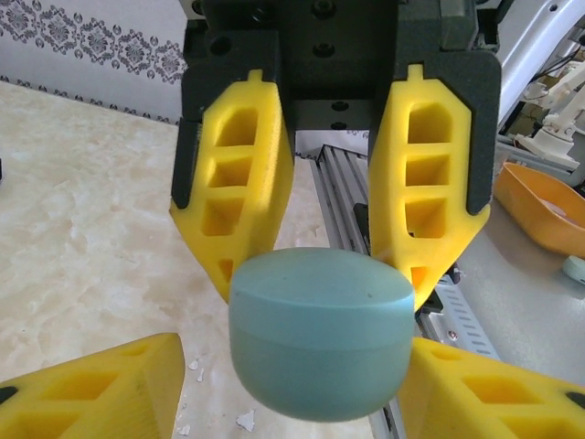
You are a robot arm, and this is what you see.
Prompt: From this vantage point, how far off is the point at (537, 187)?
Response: Roughly 31.0in.

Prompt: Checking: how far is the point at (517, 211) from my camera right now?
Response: Somewhere near 27.0in.

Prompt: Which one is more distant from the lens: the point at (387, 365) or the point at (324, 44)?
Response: The point at (324, 44), it's more distant.

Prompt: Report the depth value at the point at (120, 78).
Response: 24.6in or so.

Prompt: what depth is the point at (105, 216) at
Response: Depth: 14.7in.

